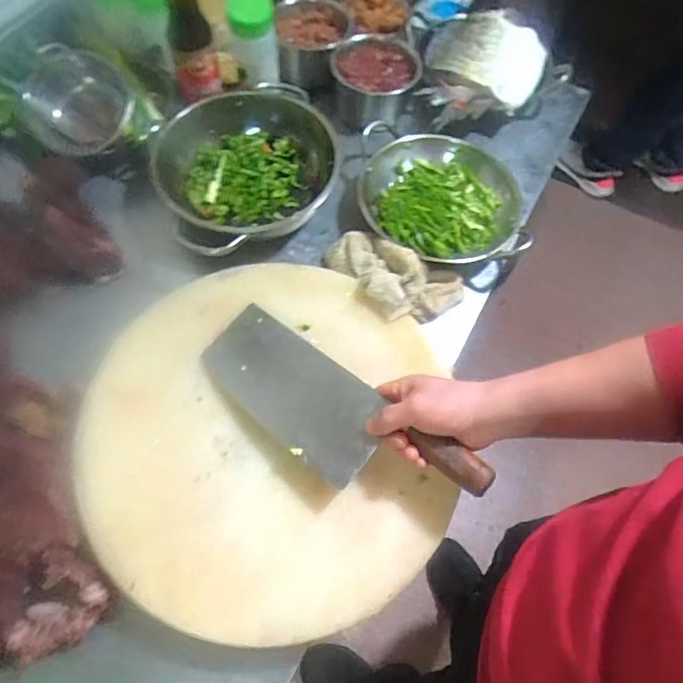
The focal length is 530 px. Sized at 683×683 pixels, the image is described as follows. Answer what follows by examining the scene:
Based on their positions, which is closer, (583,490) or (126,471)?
(126,471)

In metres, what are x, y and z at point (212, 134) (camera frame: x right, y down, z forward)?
(-0.193, -0.308, 0.789)

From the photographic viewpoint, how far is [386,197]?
0.75 meters

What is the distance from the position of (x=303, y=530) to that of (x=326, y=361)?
0.590 ft

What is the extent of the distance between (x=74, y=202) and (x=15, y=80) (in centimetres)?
17.5

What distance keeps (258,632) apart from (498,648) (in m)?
0.23

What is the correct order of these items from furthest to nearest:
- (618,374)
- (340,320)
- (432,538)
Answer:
1. (340,320)
2. (432,538)
3. (618,374)

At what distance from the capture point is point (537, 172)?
2.821 feet

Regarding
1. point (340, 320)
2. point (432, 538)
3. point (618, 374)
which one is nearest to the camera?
point (618, 374)

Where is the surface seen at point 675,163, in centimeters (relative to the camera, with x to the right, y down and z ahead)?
(127.6, -68.0, 201.9)

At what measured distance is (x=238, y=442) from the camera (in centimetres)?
57.9

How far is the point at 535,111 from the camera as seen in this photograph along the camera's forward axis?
913 mm

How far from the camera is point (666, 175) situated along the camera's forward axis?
78.88 inches

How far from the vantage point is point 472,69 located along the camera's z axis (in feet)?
2.76

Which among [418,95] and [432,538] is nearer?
[432,538]

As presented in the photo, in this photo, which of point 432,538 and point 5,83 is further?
point 5,83

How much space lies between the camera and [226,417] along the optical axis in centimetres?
58.7

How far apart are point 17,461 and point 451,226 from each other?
606mm

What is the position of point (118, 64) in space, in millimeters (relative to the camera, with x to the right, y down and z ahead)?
(-341, -424, 807)

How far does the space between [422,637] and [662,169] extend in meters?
1.85

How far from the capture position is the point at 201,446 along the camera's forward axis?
0.58 metres

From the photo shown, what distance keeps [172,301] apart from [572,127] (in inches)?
29.97

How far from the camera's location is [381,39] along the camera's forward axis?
85.2 cm
